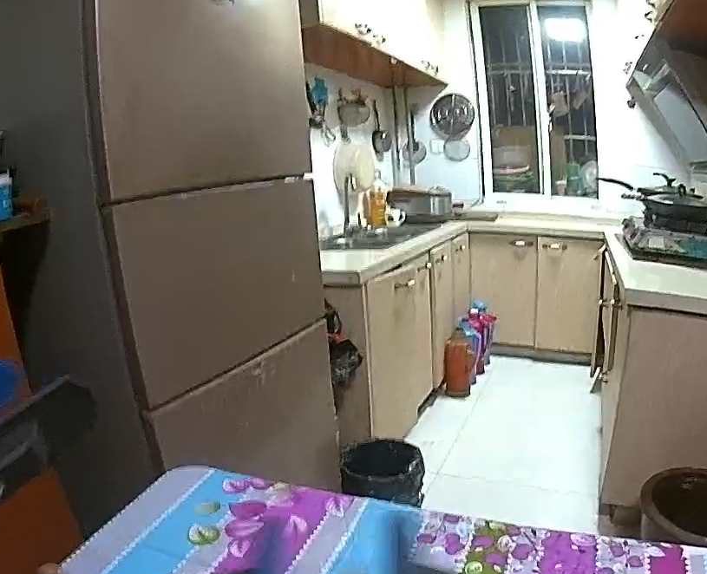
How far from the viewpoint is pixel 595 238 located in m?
2.65

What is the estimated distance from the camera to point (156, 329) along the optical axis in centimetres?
83.2

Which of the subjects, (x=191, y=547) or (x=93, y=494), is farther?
(x=93, y=494)

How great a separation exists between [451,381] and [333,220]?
0.98m

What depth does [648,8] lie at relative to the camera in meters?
1.43

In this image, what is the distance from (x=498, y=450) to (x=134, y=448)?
1563mm

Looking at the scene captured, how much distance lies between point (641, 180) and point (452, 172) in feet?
3.88

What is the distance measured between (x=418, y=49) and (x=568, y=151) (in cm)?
119.9

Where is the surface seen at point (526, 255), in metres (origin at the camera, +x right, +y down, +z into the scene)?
(0.942, -0.201, 2.835)

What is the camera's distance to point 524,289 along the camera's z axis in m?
2.88

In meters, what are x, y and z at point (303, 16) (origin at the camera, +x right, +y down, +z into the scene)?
(-0.166, -0.987, 1.733)

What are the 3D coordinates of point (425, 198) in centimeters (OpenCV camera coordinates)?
(38.8, -48.8, 287.3)

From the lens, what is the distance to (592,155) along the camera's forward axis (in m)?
3.11

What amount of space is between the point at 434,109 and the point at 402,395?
2.01 meters

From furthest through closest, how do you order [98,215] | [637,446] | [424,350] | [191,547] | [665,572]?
[424,350] > [637,446] > [98,215] > [191,547] > [665,572]

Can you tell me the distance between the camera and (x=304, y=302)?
47.54 inches

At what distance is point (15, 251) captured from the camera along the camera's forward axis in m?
0.94

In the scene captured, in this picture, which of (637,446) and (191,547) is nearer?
(191,547)

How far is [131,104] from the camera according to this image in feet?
2.50

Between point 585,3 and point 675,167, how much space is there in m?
1.18

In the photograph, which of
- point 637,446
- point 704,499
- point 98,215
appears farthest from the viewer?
point 637,446

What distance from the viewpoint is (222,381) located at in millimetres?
970

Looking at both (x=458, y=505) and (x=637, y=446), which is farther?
(x=458, y=505)
